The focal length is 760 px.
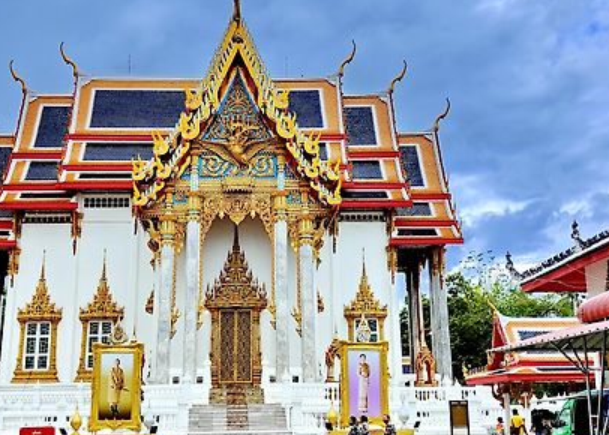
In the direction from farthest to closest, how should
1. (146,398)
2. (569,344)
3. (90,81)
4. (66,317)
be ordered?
(90,81), (66,317), (146,398), (569,344)

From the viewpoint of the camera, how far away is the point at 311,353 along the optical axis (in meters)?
20.3

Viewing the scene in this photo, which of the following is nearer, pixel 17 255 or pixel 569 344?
pixel 569 344

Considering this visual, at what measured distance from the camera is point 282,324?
65.6ft

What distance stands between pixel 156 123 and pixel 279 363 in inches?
419

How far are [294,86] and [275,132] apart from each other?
6516 millimetres

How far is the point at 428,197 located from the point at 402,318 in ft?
68.9

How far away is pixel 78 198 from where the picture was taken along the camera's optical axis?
23428mm

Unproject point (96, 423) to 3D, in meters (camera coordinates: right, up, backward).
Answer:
(-4.41, -4.37, -15.81)

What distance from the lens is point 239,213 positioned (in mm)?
21219

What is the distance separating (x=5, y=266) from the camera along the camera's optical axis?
1070 inches

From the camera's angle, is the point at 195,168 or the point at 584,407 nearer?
the point at 584,407

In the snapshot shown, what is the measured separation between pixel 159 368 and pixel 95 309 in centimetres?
399

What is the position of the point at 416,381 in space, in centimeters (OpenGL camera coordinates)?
(341, -503, -2331)

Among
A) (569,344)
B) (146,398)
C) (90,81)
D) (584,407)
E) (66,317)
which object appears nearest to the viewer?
(569,344)

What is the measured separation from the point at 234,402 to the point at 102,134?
1040 cm

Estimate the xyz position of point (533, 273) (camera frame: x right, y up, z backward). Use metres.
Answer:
(4.63, -1.14, -15.59)

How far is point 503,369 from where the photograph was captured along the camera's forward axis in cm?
2250

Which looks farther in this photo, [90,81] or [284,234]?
[90,81]

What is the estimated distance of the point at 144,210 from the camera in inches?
823

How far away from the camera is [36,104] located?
27275 mm

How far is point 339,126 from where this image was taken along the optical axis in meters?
25.8

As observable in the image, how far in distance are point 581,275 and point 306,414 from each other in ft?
22.7
